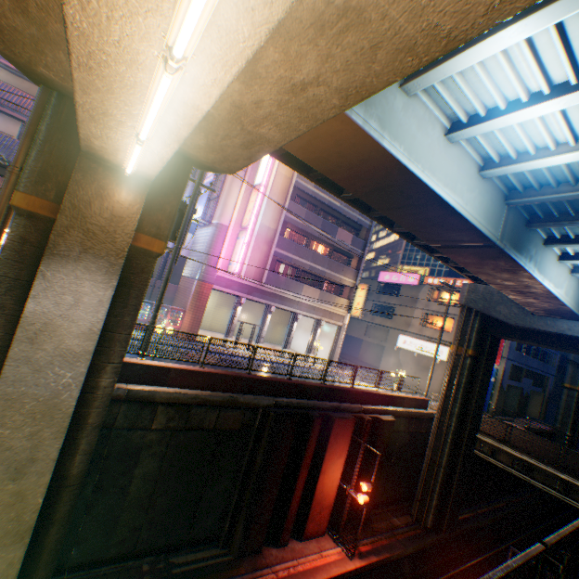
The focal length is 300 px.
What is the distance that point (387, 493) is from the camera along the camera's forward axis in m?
19.1

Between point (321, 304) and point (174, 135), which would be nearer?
point (174, 135)

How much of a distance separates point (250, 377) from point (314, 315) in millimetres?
15598

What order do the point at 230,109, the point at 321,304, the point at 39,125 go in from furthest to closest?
the point at 321,304 → the point at 39,125 → the point at 230,109

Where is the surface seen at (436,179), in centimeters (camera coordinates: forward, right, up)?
(679, 339, 254)

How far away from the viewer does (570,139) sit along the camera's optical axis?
241 inches

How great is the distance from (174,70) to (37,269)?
6.21 m

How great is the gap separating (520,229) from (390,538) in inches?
667

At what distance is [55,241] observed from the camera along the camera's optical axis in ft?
21.8

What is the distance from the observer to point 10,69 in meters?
17.9

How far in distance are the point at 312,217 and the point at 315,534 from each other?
72.1 feet

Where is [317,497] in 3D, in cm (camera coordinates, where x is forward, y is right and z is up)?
(1453, 138, -1015)

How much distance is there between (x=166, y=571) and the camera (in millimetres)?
10895

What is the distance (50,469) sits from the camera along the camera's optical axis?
7044 millimetres

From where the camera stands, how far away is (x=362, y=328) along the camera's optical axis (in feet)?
134

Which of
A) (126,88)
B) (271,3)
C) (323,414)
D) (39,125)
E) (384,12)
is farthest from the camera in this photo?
(323,414)

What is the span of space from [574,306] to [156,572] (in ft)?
66.5

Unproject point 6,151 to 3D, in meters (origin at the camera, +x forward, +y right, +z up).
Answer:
(15.39, -14.55, 7.11)

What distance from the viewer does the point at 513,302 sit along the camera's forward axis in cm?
1698

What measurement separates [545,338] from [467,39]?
64.1ft

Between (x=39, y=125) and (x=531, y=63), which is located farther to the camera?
(x=39, y=125)

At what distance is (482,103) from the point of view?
6.04m

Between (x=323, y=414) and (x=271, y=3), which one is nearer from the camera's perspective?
(x=271, y=3)
